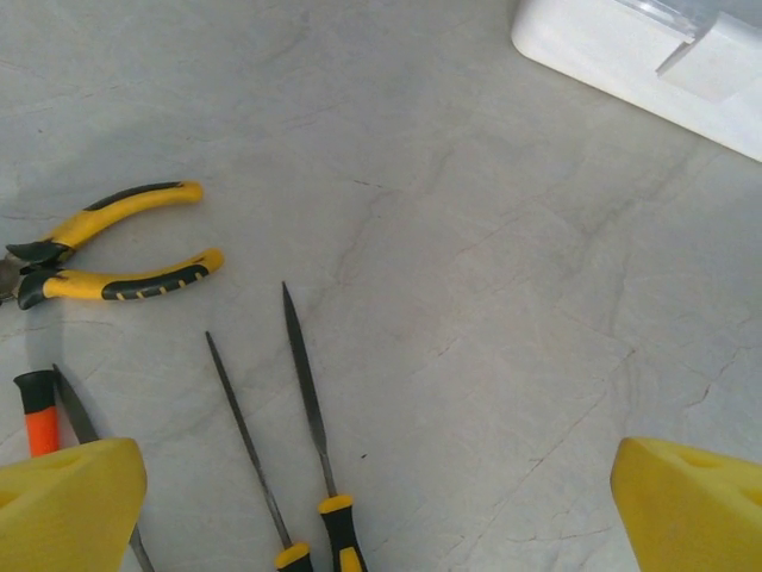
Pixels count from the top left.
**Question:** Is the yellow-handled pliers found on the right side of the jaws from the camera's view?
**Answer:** Nope

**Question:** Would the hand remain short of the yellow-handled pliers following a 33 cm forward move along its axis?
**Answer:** Nope

